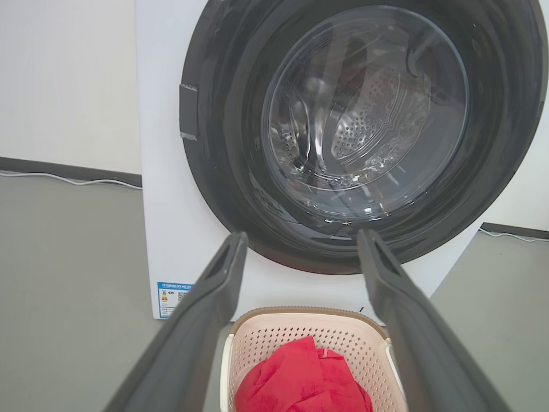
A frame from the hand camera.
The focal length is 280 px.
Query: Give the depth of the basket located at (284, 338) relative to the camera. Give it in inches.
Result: Estimated at 19.4 inches.
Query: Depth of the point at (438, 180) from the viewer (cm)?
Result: Close to 40.1 centimeters.
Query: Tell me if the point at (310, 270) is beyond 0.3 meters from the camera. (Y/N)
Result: Y
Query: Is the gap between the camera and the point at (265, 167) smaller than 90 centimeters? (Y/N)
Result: Y
